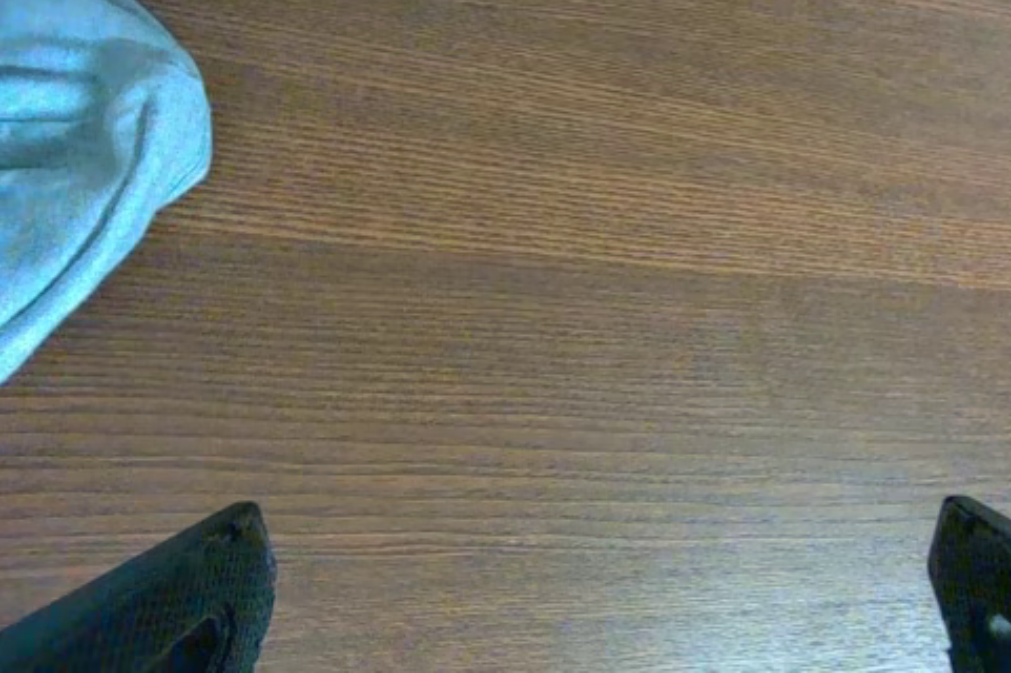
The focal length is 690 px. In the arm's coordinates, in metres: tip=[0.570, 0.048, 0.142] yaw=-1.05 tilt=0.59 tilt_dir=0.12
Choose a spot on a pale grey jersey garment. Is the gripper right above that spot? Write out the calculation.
Pale grey jersey garment: pixel (70, 106)
Spot straight below the gripper: (494, 424)
Error right in the image ≈ -0.130 m
Error up in the image ≈ 0.097 m
Image right, in the arm's axes = (cos(yaw), sin(yaw)) = (cos(-1.05), sin(-1.05)) = (0.498, -0.867)
Image up, in the arm's axes = (-sin(yaw), cos(yaw)) = (0.867, 0.498)
Move = error right · image right + error up · image up = -0.130 · (0.498, -0.867) + 0.097 · (0.867, 0.498) = (0.019, 0.161) m
New position = tip + move = (0.570, 0.048) + (0.019, 0.161) = (0.589, 0.209) m
Distance to move = √(0.019² + 0.161²) = 0.162 m
Lined up (within 0.02 m)? 0.162 ≥ 0.02, so no
